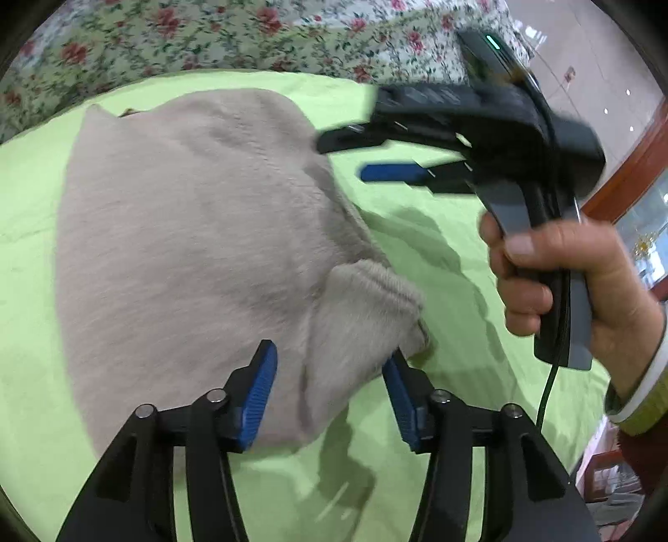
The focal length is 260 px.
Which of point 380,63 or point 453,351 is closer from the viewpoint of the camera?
point 453,351

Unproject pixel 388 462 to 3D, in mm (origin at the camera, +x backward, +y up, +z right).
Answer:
(-139, -124, 39)

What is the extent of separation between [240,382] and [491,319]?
19.9 cm

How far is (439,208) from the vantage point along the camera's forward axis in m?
0.22

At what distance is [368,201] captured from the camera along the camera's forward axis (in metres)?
0.21

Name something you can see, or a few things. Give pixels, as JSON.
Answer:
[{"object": "lime green sheet", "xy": [418, 259]}, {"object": "folded sleeve cuff", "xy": [368, 300]}, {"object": "small beige fuzzy sweater", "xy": [188, 234]}]

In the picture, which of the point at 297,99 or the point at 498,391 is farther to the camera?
the point at 297,99

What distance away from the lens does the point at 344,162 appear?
8.82 inches

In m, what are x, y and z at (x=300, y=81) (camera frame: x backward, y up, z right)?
(-0.307, 0.305, -0.046)

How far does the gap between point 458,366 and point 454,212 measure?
5.57 inches

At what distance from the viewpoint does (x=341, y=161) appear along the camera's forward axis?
0.737 ft

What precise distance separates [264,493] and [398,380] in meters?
0.12

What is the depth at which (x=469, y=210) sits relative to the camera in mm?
223

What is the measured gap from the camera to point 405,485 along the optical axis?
131 mm

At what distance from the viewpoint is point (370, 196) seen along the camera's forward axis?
0.21 meters

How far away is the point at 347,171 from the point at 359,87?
0.27m

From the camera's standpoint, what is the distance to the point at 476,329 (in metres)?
0.18

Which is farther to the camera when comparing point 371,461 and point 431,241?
point 431,241
